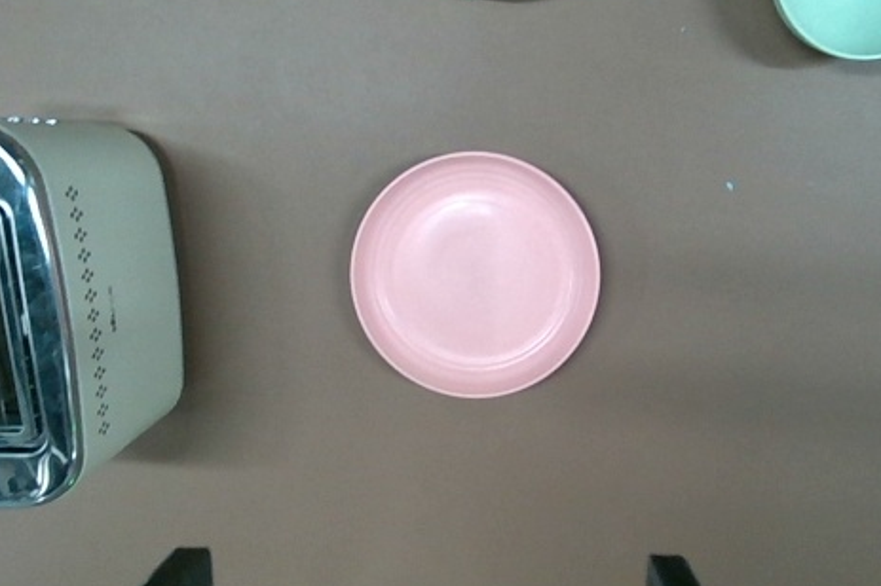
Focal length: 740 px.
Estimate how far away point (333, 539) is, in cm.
66.8
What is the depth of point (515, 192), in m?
0.590
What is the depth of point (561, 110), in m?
0.576
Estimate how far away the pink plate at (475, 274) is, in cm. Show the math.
Physical span ~ 20.2 cm
Edges: (350, 274), (600, 274)
Span in the image = 600 - 350 = 250 px
Depth = focal length * physical span / span in the image = 740 * 20.2 / 250 = 59.8 cm
